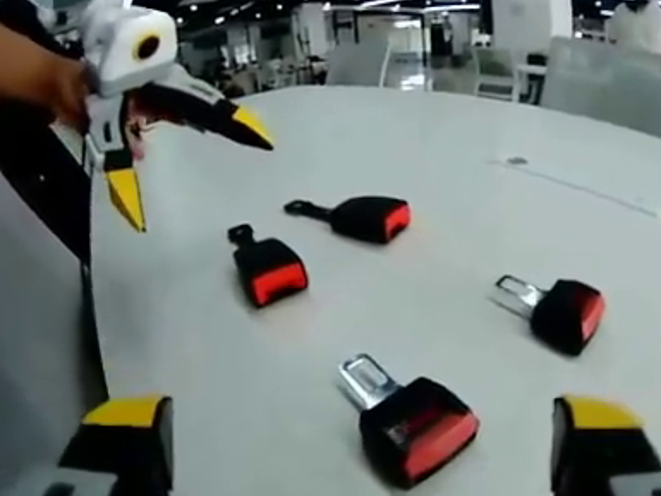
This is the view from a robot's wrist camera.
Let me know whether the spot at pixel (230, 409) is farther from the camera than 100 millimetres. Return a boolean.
True
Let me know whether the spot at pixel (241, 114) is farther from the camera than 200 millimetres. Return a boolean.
True
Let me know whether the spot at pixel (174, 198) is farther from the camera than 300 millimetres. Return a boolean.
True
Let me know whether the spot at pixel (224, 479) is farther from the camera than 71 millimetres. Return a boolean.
True
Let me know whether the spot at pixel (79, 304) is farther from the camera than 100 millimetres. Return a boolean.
True
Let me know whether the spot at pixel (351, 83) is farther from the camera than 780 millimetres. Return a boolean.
True
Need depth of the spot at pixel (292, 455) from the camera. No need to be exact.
It's roughly 175 millimetres from the lens.
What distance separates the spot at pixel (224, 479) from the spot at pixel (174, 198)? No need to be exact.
About 468 millimetres, straight-line.
